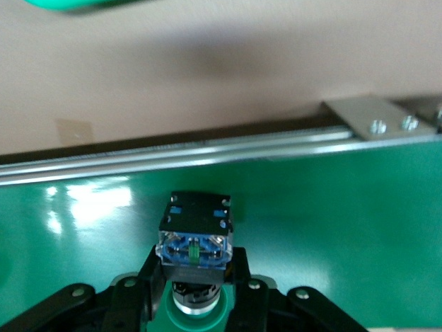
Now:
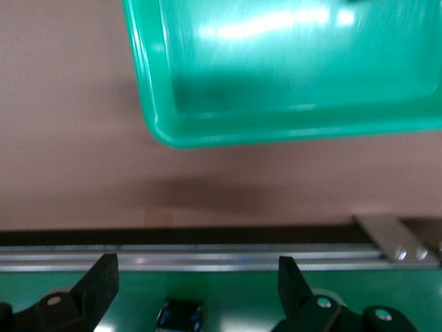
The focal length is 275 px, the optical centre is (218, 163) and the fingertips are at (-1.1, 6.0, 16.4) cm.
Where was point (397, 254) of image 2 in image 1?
[374, 129]
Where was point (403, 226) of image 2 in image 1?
[390, 104]
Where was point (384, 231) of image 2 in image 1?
[360, 111]
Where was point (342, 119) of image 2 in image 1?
out of view
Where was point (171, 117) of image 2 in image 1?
out of view
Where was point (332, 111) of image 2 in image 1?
out of view
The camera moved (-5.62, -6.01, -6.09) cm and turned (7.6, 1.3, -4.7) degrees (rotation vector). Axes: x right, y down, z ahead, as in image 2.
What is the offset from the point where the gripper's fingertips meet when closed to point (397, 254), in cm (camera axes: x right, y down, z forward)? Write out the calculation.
In image 1: (374, 129)
Lens distortion: small
Corrected for the turn = (374, 129) rotated by (-7.6, -1.3, 4.7) degrees = (366, 178)
Disparity in y = 178 - 254 = -76 px
Pixels from centre = 178 - 163 = 15 px
Depth = (focal length × move down - pixels from centre × move ahead) / disparity = (275 × (-6.01) - 15 × (-6.09)) / (-76) = (-1652.75 - (-91.35)) / (-76) = -1561.4 / (-76) = 20.5 cm
Right of the camera ≈ 13.5 cm
Down from the camera ≈ 6.9 cm
Offset = (right, down, depth) - fingertips = (13.5, 6.9, 20.5) - (-1.1, 6.0, 16.4) = (14.6, 0.9, 4.1) cm
Between the fingers? no
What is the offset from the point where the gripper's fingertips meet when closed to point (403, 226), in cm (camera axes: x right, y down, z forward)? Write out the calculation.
In image 1: (390, 104)
Lens distortion: small
Corrected for the turn = (390, 104) rotated by (-7.6, -1.3, 4.7) degrees = (381, 155)
Disparity in y = 155 - 226 = -71 px
Pixels from centre = 155 - 163 = -8 px
Depth = (focal length × move down - pixels from centre × move ahead) / disparity = (275 × (-6.01) - (-8) × (-6.09)) / (-71) = (-1652.75 - 48.72) / (-71) = -1701.47 / (-71) = 24.0 cm
Right of the camera ≈ 16.4 cm
Down from the camera ≈ 5.6 cm
Offset = (right, down, depth) - fingertips = (16.4, 5.6, 24.0) - (-1.1, 6.0, 16.4) = (17.5, -0.4, 7.6) cm
Between the fingers? no
